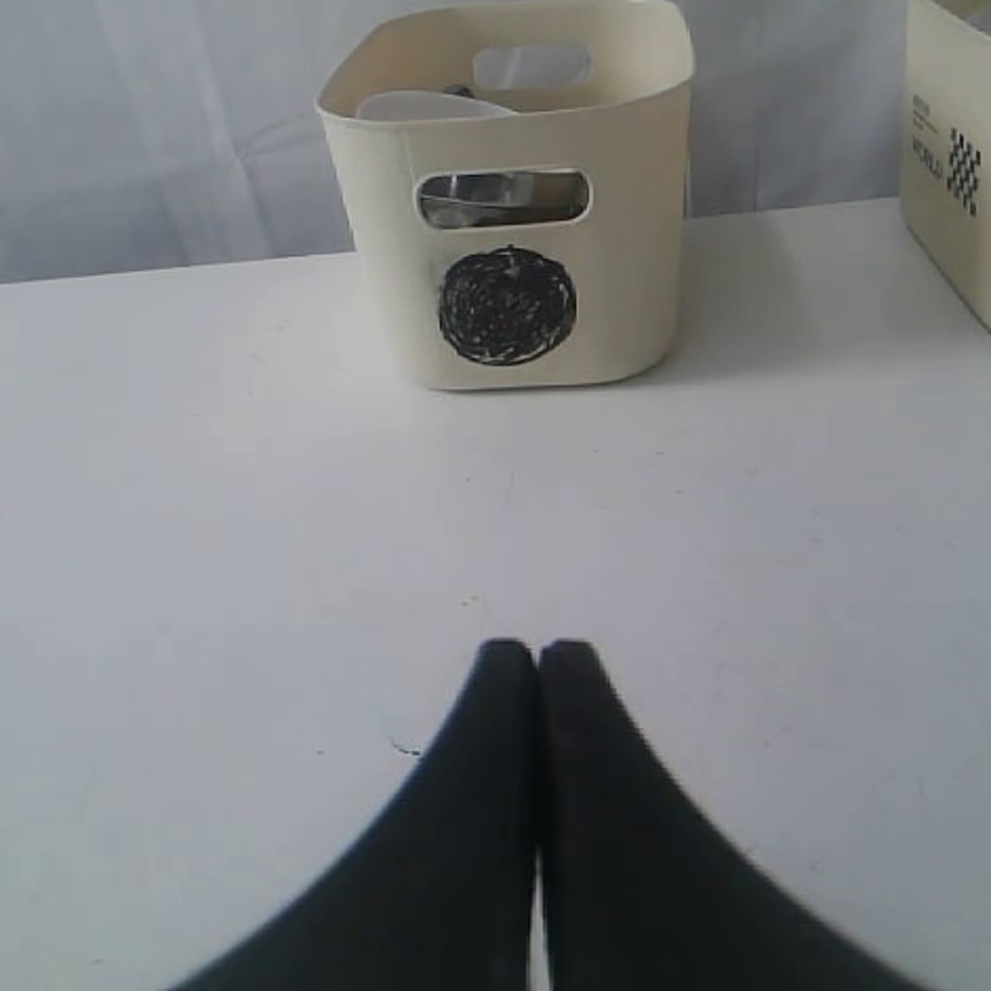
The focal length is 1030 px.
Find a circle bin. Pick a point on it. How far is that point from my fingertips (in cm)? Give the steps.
Where the fingertips would meet: pixel (536, 715), depth ≈ 12.0 cm
Circle bin: pixel (527, 215), depth ≈ 47.3 cm
Ahead = object depth − fingertip depth = 47.3 − 12.0 = 35.3 cm
Right of the fingertips ≈ 0.1 cm
Down from the fingertips ≈ -13.4 cm
Distance = √(ahead² + right² + down²) = √(35.3² + 0.1² + (-13.4)²) = 37.8 cm
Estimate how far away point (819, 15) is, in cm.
70.8
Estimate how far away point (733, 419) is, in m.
0.49
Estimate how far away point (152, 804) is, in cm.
32.6
